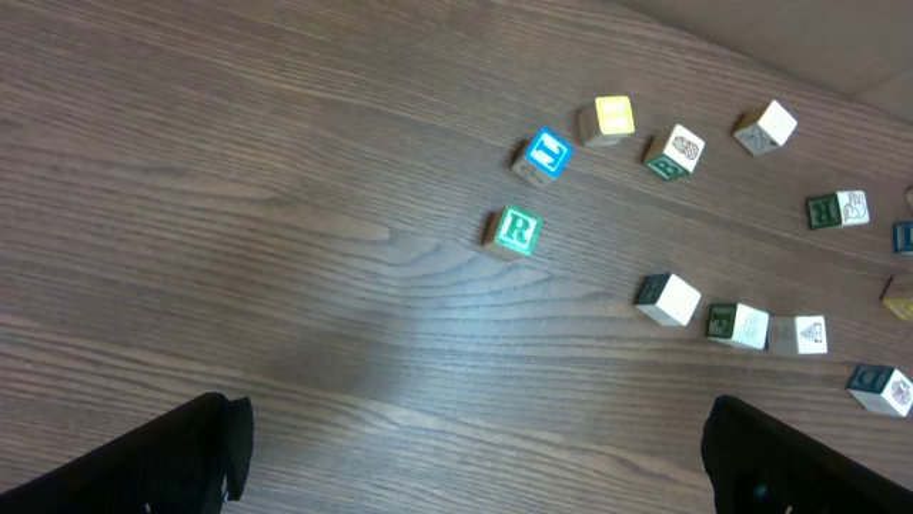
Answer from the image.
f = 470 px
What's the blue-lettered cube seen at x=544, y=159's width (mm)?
32 mm.
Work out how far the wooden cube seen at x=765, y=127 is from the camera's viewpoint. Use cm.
39.5 cm.
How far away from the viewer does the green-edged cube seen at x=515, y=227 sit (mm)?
333 mm.
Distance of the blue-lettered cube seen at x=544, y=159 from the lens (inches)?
13.5 in.
